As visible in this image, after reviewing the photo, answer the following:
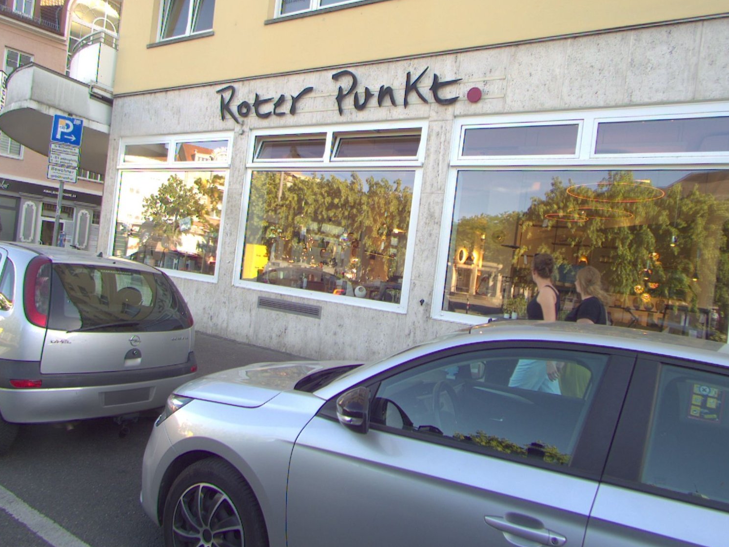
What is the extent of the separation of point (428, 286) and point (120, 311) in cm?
387

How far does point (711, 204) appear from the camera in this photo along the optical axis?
29.7 feet

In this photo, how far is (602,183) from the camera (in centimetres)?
642

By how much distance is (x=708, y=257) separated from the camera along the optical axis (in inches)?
340

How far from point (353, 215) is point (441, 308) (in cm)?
1592

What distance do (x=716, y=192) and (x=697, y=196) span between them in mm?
2562

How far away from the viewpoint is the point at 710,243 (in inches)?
339

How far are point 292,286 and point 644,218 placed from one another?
9973 millimetres

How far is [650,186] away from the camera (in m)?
6.28

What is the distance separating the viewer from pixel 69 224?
24778 mm

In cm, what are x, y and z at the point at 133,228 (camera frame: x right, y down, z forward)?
(-499, -93, 1021)

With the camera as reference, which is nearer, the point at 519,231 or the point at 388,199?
the point at 519,231

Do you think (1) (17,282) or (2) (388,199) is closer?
(1) (17,282)

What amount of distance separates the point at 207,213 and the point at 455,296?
444 inches

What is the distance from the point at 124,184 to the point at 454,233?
7298 millimetres

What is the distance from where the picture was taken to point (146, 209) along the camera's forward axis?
10.6 m

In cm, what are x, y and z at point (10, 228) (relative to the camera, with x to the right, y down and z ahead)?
(-1760, -215, 2330)

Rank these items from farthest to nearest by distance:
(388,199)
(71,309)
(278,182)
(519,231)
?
(278,182)
(388,199)
(519,231)
(71,309)

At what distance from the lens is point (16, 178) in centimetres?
2299

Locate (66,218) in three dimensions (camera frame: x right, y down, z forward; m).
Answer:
(-15.81, -2.80, 24.94)

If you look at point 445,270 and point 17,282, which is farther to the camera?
point 445,270

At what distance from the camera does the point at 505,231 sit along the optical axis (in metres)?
11.4

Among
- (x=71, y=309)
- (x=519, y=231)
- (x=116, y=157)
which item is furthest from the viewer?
(x=519, y=231)
